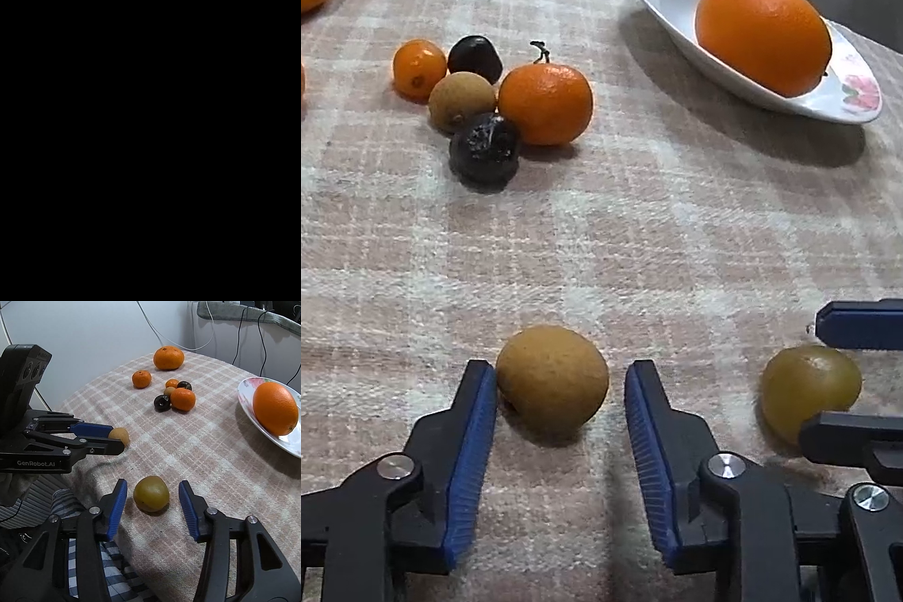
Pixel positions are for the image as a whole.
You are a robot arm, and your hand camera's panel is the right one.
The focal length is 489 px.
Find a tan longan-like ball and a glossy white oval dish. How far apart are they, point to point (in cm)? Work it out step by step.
Tan longan-like ball: pixel (462, 103), depth ≈ 17.6 cm
Glossy white oval dish: pixel (849, 95), depth ≈ 26.0 cm
Gap in the image plane ≈ 22.4 cm
Depth gap = 26.0 − 17.6 = 8.4 cm
Distance = √(gap in the image plane² + depth gap²) = √(22.4² + 8.4²) = 23.9 cm
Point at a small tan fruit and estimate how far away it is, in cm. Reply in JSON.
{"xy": [553, 374], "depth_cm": 11.3}
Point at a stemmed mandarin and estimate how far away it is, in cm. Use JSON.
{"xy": [546, 103], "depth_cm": 17.1}
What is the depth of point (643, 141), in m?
0.21
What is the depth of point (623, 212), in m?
0.18
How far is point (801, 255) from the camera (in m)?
0.19
